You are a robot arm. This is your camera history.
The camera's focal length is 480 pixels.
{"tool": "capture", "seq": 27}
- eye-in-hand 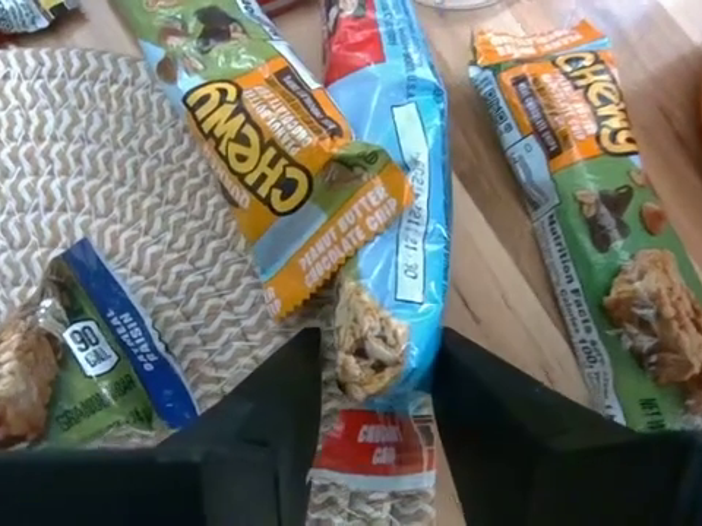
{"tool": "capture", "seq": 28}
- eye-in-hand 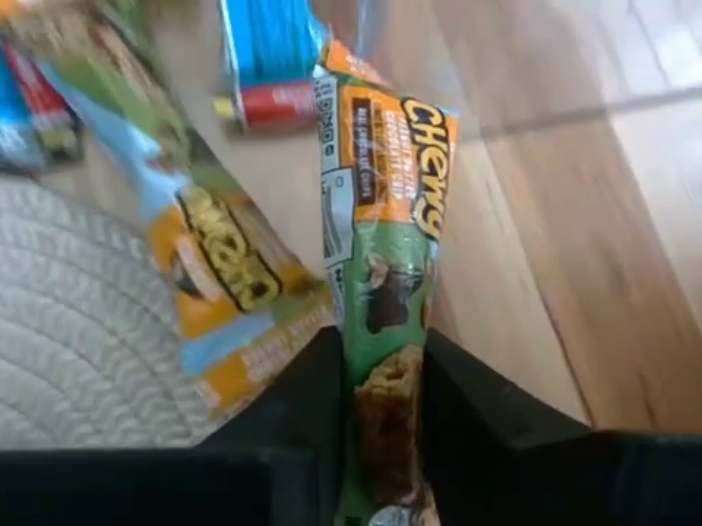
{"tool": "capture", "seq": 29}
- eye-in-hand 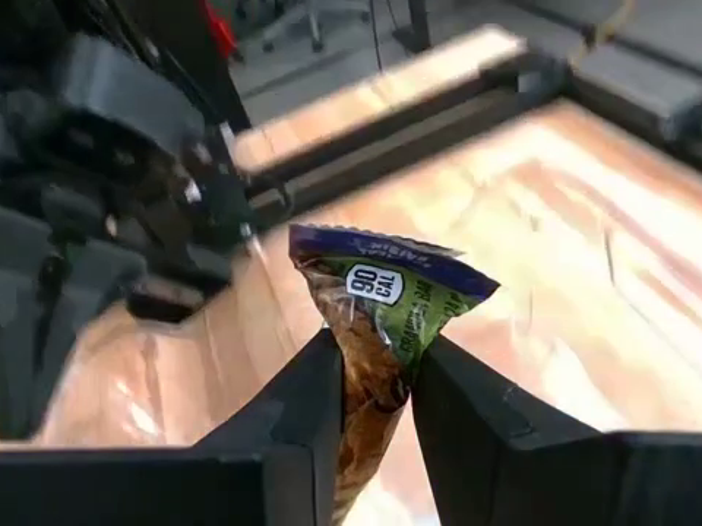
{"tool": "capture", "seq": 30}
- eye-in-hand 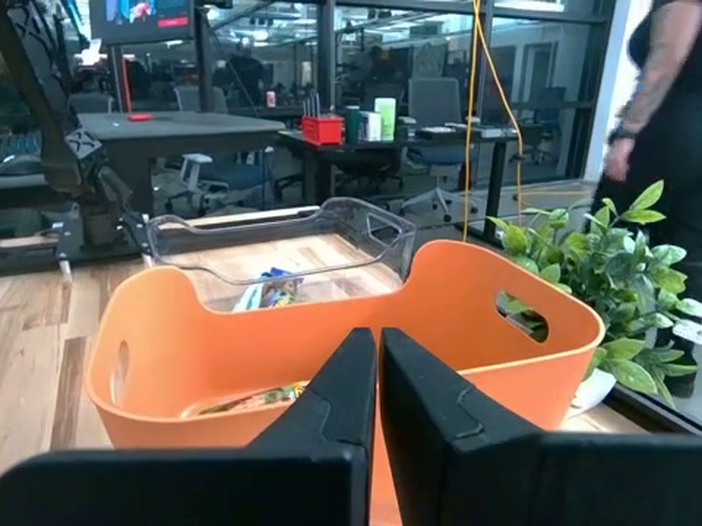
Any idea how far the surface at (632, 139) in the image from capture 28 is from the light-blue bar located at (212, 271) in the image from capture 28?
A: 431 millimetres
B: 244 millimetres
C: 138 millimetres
C

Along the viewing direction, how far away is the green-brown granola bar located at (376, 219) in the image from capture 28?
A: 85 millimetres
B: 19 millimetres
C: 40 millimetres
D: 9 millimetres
A

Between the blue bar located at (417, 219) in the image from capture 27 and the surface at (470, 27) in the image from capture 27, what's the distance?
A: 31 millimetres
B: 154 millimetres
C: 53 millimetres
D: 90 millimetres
D

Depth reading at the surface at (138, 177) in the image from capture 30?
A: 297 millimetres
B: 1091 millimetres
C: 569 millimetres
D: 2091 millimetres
B

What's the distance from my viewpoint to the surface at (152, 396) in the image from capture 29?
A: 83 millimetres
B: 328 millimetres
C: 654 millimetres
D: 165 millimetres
B

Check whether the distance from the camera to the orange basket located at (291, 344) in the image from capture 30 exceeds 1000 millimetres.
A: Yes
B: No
B

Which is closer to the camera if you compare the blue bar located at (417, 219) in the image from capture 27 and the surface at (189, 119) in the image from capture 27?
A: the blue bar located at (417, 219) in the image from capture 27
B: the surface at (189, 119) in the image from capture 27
A

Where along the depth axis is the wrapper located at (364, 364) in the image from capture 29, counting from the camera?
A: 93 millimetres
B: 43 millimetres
A

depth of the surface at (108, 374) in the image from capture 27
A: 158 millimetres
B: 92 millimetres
B

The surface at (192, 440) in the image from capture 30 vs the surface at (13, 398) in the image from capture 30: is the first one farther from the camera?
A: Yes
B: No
B

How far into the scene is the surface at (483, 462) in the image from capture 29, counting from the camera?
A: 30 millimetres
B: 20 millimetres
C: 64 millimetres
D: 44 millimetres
C

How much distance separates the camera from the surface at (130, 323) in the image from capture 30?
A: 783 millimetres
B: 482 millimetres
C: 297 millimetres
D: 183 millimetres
C

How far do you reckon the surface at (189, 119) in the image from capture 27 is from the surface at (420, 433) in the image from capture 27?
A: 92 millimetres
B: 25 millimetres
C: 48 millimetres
A

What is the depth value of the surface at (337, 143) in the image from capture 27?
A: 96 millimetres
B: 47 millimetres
A

